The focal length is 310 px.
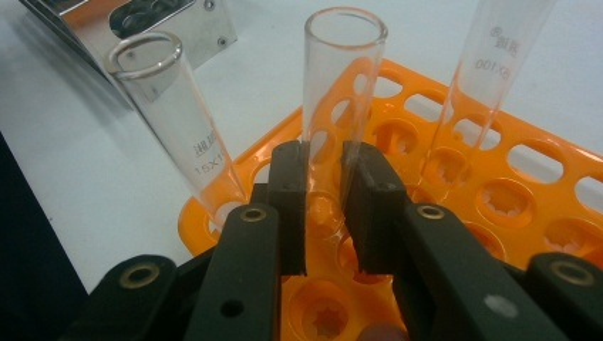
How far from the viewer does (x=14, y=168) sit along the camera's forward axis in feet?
0.692

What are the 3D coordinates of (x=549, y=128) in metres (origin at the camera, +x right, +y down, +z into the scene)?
(0.142, -0.024, 0.174)

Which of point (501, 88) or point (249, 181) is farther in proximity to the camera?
point (249, 181)

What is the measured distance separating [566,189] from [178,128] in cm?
12.3

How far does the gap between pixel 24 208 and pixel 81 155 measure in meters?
0.044

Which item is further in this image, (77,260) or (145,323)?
(77,260)

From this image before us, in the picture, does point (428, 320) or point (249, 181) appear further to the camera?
point (249, 181)

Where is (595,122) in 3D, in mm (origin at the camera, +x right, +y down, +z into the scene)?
(166, -27, 173)

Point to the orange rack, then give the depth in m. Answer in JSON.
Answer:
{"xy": [541, 186], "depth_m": 0.104}

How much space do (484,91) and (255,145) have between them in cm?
8.4

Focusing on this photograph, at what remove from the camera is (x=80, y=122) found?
225mm

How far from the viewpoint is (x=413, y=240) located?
0.223 feet

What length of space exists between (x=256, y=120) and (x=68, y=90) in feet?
0.548

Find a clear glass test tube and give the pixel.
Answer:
(337,85)

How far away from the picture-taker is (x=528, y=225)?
0.323ft

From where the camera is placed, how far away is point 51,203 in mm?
187

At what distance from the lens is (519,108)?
7.26 inches

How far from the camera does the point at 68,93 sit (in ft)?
0.805

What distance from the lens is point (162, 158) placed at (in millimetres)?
196
